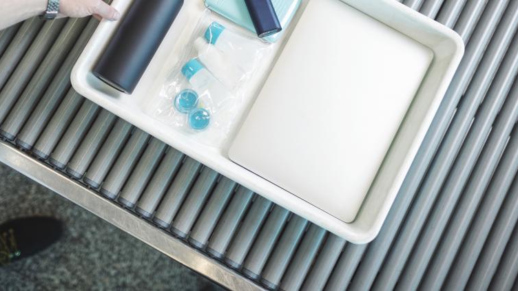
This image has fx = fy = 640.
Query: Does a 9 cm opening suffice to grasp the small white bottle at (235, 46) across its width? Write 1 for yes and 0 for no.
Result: 1
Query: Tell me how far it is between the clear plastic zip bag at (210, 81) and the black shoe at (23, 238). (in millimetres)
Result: Best guess: 838 mm.
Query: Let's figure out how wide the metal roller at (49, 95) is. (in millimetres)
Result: Best guess: 32 mm.
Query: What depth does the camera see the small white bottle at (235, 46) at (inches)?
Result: Estimated at 41.2 in.
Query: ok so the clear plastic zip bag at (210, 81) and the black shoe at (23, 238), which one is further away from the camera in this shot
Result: It's the black shoe.
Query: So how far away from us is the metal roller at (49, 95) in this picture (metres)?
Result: 1.129 m or so.
